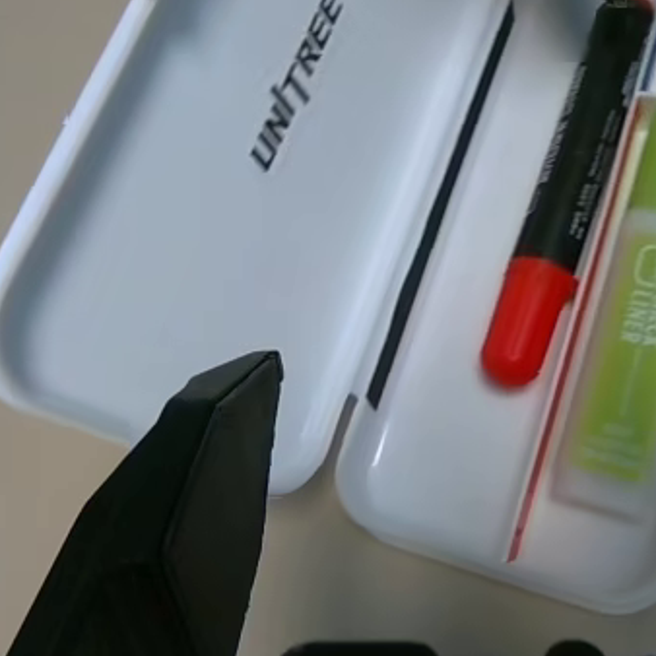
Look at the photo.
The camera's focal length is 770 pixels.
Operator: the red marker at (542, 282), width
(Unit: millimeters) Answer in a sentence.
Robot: The red marker at (542, 282) is approximately 17 millimeters in width.
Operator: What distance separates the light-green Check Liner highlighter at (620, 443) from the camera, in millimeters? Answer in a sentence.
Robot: The depth of the light-green Check Liner highlighter at (620, 443) is 179 millimeters.
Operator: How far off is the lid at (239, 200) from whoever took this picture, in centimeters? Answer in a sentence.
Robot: Looking through the camera, the lid at (239, 200) is about 17.7 centimeters away.
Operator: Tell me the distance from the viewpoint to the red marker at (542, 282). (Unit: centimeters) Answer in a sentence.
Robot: The z-distance from the camera to the red marker at (542, 282) is 19.7 centimeters.
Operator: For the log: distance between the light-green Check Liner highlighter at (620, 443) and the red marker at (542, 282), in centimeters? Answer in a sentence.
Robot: The distance separating the light-green Check Liner highlighter at (620, 443) and the red marker at (542, 282) is roughly 4.5 centimeters.
